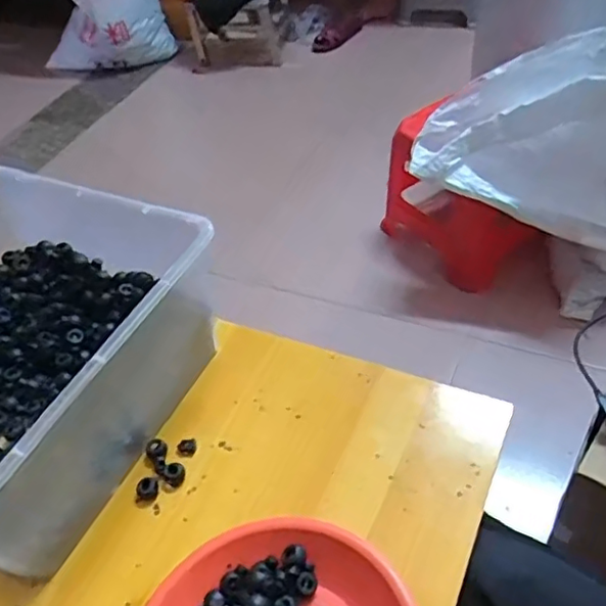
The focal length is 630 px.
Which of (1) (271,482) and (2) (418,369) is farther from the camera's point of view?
(2) (418,369)

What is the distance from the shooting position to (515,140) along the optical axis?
1.003m

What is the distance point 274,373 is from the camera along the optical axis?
0.579 metres

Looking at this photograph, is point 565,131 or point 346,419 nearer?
point 346,419

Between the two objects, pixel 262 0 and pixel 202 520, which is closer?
pixel 202 520

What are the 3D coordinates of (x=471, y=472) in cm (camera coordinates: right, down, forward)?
(13.6, 13.6, 49.6)

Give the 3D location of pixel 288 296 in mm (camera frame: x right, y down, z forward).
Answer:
(-25, -12, 1247)

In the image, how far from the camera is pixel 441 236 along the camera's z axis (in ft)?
4.088

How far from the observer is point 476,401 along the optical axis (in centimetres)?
52.9

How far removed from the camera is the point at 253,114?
200.5 centimetres

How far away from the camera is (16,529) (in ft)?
1.562

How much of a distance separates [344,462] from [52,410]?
9.13 inches

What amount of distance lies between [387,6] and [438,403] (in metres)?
1.430

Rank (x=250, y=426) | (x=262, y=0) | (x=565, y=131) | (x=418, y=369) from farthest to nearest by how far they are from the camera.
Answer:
(x=262, y=0) > (x=418, y=369) > (x=565, y=131) > (x=250, y=426)

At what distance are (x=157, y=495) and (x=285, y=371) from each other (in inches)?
5.88

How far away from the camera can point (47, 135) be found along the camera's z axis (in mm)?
1752

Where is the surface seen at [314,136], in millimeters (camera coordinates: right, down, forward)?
(41, -537, 2022)

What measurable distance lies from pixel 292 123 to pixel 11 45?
32.75 inches

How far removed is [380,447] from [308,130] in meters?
1.629

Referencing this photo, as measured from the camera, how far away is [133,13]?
1.736 metres

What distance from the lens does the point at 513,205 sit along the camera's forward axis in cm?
106.5

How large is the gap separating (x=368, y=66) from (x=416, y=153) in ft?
2.571

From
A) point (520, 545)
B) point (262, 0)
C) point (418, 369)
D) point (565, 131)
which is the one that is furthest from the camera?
point (262, 0)
